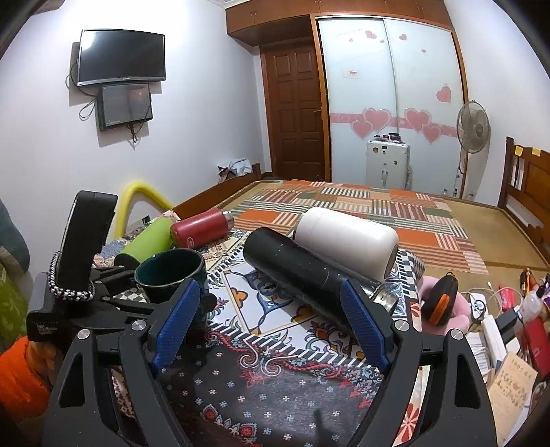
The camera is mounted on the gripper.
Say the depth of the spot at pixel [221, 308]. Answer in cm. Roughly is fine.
about 25 cm

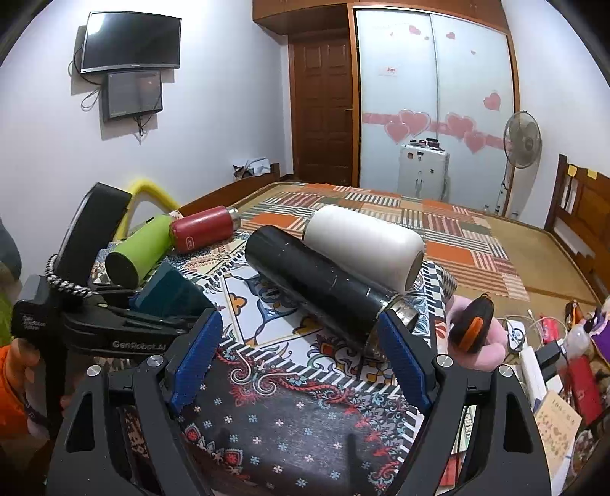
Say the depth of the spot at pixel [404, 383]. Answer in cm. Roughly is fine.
about 7 cm

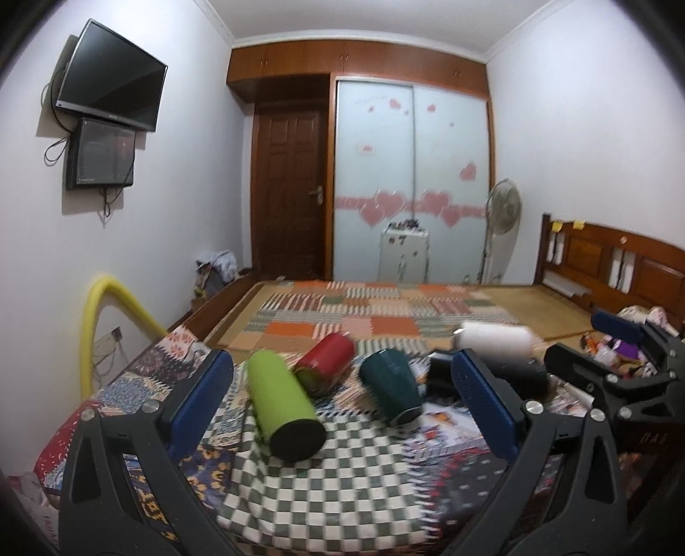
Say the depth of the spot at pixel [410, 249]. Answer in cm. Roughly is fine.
about 192 cm

